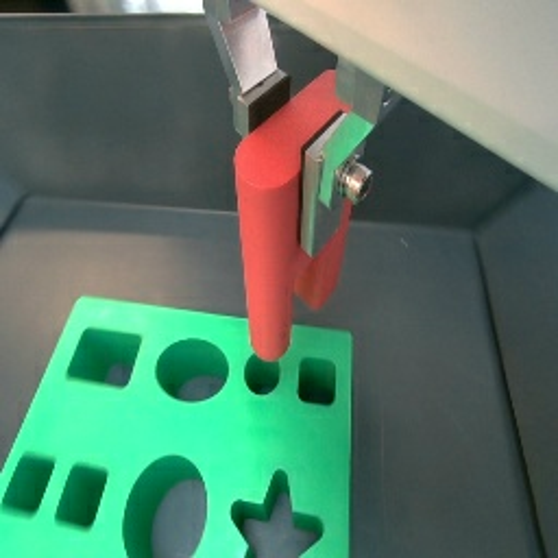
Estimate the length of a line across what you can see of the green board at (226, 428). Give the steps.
Real size ≈ 22.9 cm
Edges: (22, 428), (349, 428)
Size in pixels = 349 - 22 = 327 px
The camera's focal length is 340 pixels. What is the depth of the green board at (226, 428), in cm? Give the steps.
Distance from the camera = focal length × real size / size in pixels = 340 × 22.9 / 327 = 23.8 cm
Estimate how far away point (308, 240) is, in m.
0.13
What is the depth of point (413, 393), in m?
0.29
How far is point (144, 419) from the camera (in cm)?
23.8
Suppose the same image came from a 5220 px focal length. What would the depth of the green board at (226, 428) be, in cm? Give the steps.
Distance from the camera = focal length × real size / size in pixels = 5220 × 22.9 / 327 = 365.6 cm
